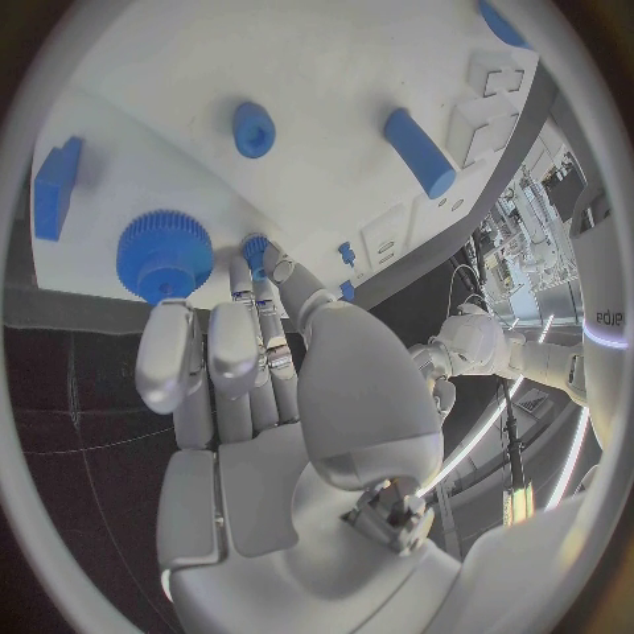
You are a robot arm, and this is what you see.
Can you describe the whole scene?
A fisheye view shows a grey robot hand with jointed fingers working at a white board that carries blue pieces, including a large gear and a cylinder. Another robotic arm or hand is visible to the right, with bright light strips and cluttered equipment behind it. The floor on the left is dark.
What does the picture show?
A silver-grey robot hand reaches towards a white board fitted with blue gears, pegs and other parts.
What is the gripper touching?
The robot hand's thumb and fingers are at a small blue ridged part on the white board.
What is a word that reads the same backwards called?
A palindrome
How much farther away does the surface at 436,210 sit than the surface at 395,188 in cm? A rough figure will do. Digits only.
5
Determine whether the blue gear at 163,255 or the small blue peg at 254,246 is closer to the camera.
blue gear
How far is the surface at 259,235 from where the picture was taken in cm? A rough figure will do. Digits only.
12
I want to know how far the surface at 394,164 is from the camera. (in cm) A rough figure will do. Digits only.
9
